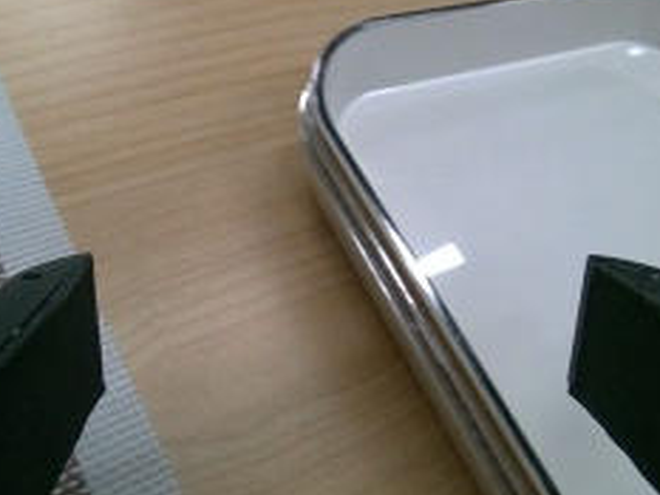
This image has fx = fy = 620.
Q1. So which is further, the surface at <565, 397> or the surface at <55, 301>?
A1. the surface at <565, 397>

Q2. whats closer to the camera the surface at <179, 462> or the surface at <366, 55>
A2. the surface at <179, 462>

Q3. Need the farther of the surface at <582, 9> and the surface at <7, 69> from the camera.
A3. the surface at <582, 9>

Q4. Work out how far the surface at <239, 329> is from the camera's viewpoint. Use meters. Roughly is fine.
A4. 0.13 metres

Q5. Tell me the distance between the surface at <179, 462> and the surface at <565, 397>. Use meters. Roughly is fine.
A5. 0.09 metres

